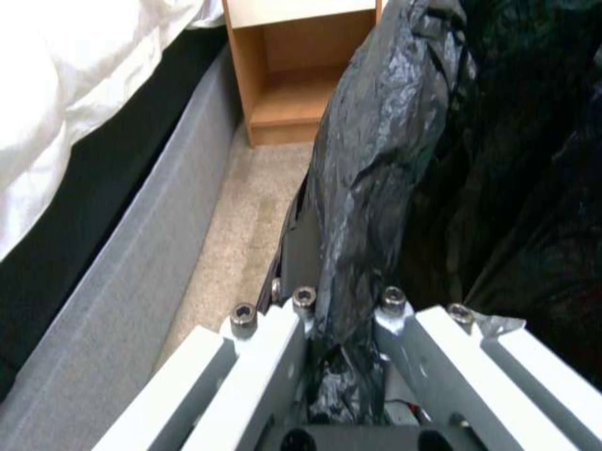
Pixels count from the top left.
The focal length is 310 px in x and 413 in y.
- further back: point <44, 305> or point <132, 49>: Point <132, 49>.
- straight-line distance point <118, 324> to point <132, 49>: 0.33 m.
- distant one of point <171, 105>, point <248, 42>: Point <248, 42>.
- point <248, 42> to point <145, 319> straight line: 0.67 m.
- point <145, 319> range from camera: 0.55 m.
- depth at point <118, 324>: 0.50 m.
